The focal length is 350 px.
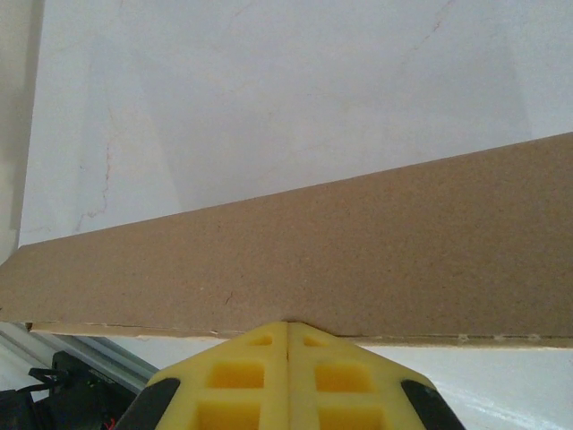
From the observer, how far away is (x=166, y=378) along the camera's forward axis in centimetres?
6.4

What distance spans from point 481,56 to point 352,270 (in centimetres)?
21.0

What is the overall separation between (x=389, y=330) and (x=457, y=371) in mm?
191

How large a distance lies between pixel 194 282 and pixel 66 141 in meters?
0.452

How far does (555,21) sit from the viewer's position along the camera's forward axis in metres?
0.214

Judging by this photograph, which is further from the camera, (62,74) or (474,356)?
(62,74)

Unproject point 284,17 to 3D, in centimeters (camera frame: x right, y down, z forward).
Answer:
(0.0, -17.5, 30.9)

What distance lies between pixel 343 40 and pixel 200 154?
0.171 metres

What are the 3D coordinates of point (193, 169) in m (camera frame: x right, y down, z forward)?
(-0.093, -0.046, 0.359)

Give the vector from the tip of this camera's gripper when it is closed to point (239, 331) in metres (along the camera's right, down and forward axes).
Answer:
(-0.015, 0.003, 0.016)

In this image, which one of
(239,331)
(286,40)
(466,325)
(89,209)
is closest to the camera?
(466,325)

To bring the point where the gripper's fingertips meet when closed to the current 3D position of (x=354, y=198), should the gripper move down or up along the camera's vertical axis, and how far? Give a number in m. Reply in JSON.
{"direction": "up", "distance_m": 0.039}

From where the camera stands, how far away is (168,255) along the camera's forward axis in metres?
0.146

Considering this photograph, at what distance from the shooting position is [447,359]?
24.0 centimetres

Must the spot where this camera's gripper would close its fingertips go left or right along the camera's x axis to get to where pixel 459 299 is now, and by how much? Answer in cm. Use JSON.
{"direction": "right", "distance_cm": 4.1}

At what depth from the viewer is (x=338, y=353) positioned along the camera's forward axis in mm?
74

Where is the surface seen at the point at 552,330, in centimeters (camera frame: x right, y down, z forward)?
(5.6, 2.4, 7.2)

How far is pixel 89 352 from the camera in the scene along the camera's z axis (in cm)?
44.1

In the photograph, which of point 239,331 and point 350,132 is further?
point 350,132

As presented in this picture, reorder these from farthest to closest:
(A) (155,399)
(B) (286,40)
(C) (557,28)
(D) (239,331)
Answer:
(B) (286,40) > (C) (557,28) > (D) (239,331) > (A) (155,399)

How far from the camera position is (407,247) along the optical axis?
99 millimetres

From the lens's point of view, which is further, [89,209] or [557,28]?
[89,209]

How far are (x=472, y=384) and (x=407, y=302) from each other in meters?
0.192

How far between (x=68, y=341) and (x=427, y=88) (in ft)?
1.695

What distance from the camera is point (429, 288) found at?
90 millimetres

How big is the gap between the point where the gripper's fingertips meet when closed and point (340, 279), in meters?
0.023

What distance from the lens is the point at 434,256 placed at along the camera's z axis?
94 mm
